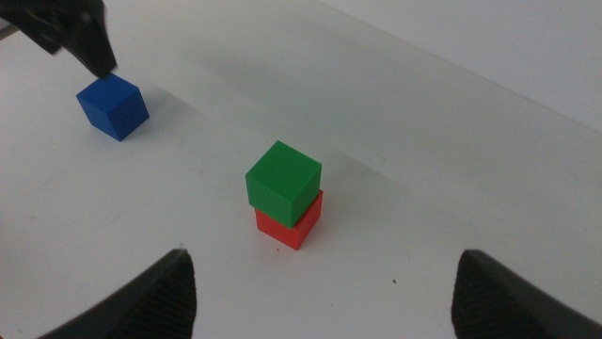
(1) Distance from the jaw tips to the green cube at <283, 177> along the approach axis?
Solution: 9.8 in
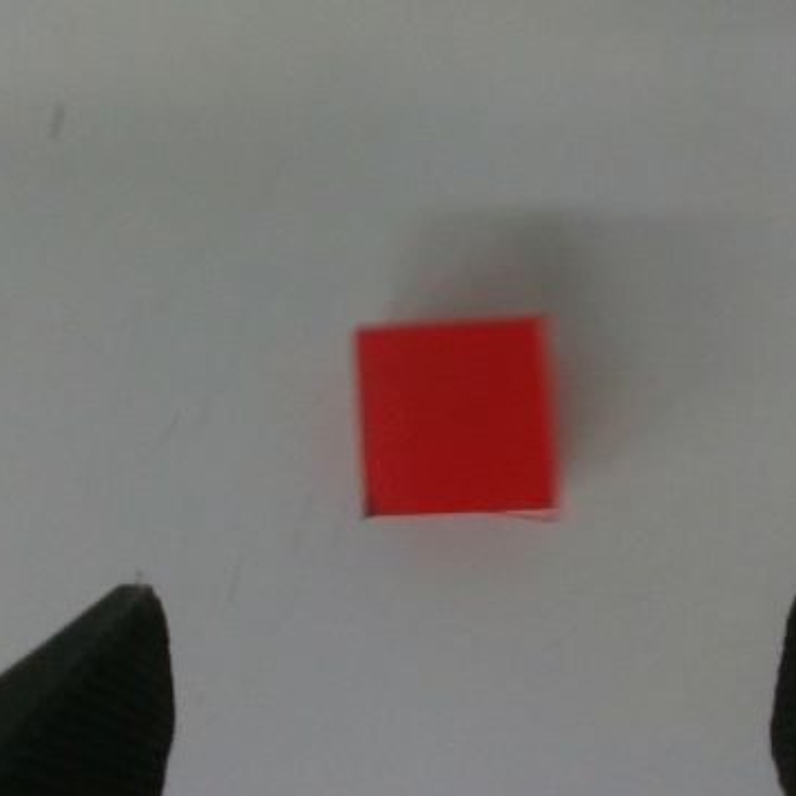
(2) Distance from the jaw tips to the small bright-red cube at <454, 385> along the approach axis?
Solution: 5.4 in
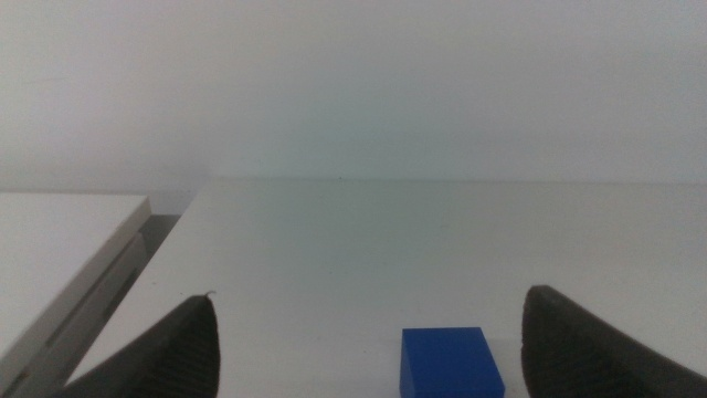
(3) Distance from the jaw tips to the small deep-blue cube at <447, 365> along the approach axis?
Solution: 5.3 in
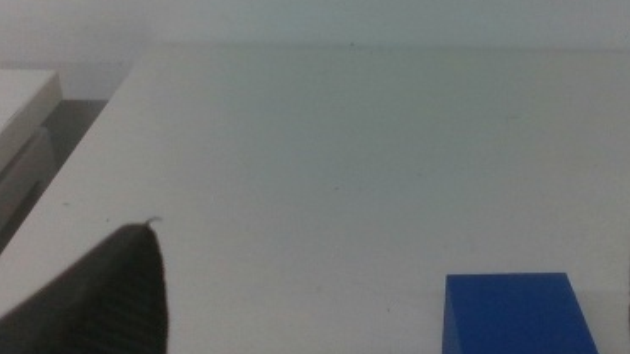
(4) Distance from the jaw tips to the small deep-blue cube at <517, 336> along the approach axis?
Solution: 5.2 in
